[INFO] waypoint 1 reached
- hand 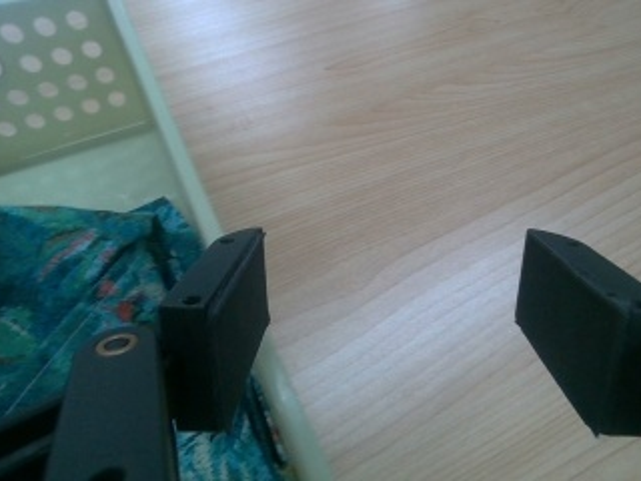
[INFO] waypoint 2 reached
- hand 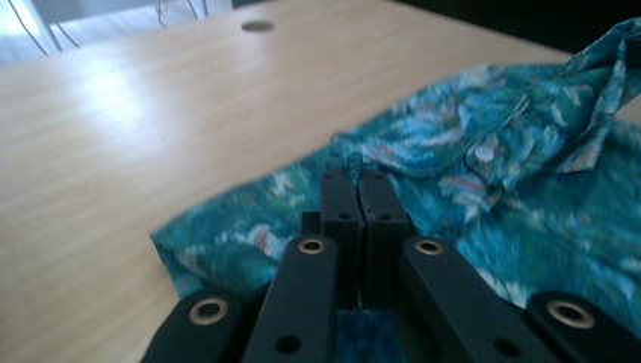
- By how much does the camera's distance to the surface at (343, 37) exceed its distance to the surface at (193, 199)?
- 8.6in
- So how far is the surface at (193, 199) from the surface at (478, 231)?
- 7.5in
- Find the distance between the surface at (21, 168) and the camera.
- 9.8in
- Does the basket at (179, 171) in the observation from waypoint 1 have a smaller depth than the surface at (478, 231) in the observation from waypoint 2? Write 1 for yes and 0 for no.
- 1
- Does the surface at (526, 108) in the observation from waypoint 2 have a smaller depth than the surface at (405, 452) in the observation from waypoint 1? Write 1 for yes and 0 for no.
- 0
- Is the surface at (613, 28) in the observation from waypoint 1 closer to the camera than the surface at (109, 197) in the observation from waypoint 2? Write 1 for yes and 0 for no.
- 0
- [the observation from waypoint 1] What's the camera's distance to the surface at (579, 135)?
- 10.5in
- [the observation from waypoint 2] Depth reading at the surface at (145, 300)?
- 7.0in
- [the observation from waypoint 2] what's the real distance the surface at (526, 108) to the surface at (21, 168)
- 14.6in
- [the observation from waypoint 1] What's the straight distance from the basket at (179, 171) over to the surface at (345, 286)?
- 3.9in
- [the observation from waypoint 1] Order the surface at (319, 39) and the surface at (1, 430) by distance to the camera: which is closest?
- the surface at (1, 430)
